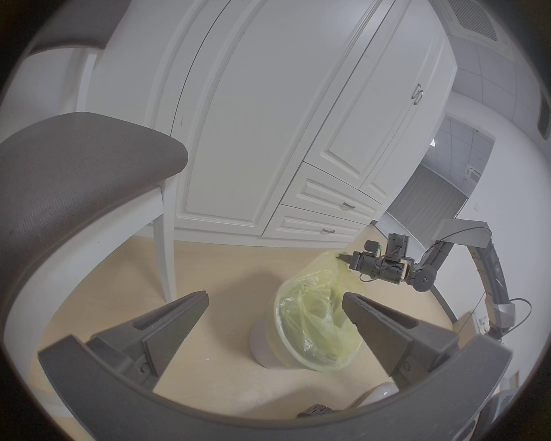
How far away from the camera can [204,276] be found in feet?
1.576

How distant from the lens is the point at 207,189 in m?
0.439

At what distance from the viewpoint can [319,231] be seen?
0.814m

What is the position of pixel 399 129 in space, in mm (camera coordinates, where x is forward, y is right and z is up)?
(512, 605, 444)

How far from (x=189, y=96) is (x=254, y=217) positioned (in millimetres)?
444

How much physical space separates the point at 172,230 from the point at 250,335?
37.5 cm

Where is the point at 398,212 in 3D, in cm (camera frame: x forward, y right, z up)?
(532.9, 536.7, 38.2)

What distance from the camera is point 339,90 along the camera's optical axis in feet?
1.137

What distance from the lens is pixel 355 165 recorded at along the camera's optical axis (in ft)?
1.907

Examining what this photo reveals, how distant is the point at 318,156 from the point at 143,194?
1.679 ft

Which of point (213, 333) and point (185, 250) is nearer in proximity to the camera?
point (213, 333)

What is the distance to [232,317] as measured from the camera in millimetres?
411

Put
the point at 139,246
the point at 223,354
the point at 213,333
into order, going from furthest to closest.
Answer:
the point at 139,246, the point at 213,333, the point at 223,354

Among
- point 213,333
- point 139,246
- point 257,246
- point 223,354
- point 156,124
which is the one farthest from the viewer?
point 257,246

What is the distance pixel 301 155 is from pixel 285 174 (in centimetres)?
8.3

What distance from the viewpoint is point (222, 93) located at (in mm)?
277

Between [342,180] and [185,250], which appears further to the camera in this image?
[342,180]

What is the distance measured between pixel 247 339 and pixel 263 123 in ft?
2.060

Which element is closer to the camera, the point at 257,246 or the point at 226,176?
the point at 226,176

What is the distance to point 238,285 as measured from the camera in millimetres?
514

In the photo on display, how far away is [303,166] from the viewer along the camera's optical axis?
49.9 centimetres

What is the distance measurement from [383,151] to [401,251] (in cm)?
54.0

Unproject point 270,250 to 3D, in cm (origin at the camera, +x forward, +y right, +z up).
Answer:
(74.5, -2.4, -14.8)
